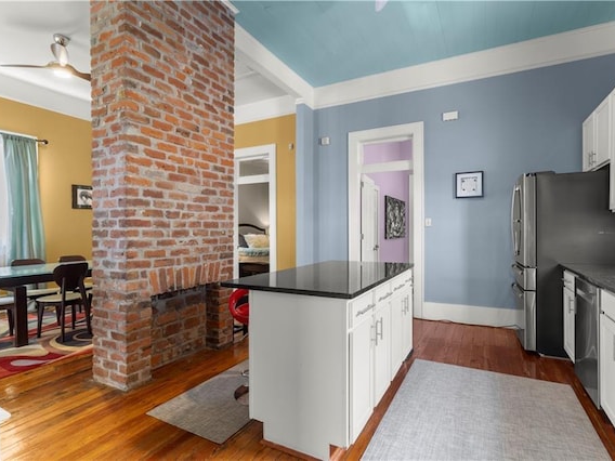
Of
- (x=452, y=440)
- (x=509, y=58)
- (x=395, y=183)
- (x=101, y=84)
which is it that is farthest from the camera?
(x=395, y=183)

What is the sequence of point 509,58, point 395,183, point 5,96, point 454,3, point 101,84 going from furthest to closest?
1. point 395,183
2. point 5,96
3. point 509,58
4. point 454,3
5. point 101,84

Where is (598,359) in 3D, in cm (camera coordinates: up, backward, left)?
(-79, -204, -178)

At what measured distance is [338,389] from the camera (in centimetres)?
165

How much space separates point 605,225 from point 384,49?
2853 millimetres

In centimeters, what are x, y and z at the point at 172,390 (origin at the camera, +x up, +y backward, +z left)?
(-115, -245, 97)

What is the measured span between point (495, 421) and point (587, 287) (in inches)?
42.8

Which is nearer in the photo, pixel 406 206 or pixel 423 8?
pixel 423 8

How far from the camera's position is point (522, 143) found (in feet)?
12.5

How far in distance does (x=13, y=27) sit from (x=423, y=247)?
5161 millimetres

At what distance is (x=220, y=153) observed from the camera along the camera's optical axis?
3216 millimetres

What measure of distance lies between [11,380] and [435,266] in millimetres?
4243

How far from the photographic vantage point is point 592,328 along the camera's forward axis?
6.96ft

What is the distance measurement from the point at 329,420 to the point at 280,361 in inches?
14.6

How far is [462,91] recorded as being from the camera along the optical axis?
410 cm

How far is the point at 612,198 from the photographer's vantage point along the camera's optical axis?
8.63ft

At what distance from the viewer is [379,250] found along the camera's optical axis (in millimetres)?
5587

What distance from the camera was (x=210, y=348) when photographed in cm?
326

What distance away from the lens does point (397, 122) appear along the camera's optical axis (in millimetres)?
4481

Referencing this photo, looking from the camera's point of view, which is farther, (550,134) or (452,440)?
(550,134)

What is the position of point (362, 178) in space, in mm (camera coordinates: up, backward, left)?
(757, -4872, -790)

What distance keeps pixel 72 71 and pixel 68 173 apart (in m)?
2.48

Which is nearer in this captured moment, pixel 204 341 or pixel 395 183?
pixel 204 341
